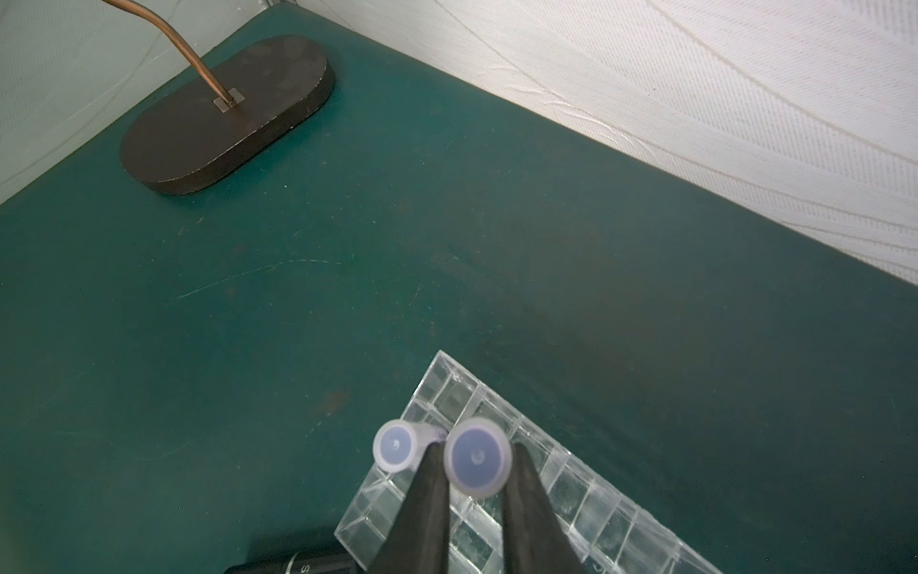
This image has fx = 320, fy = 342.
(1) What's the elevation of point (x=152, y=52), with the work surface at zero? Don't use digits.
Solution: three centimetres
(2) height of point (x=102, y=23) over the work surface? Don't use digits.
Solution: six centimetres
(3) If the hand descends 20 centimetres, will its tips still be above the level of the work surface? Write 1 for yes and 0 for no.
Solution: 0
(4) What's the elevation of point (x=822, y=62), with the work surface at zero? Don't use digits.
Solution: nine centimetres
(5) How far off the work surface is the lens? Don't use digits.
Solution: twenty-three centimetres
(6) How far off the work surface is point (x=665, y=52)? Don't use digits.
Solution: seven centimetres
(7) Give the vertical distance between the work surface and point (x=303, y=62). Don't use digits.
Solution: two centimetres
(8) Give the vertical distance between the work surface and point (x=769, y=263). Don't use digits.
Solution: zero centimetres
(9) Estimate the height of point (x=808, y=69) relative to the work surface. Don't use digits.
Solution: eight centimetres
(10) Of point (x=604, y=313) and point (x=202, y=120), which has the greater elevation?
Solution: point (x=202, y=120)
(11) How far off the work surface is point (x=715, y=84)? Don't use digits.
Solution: six centimetres
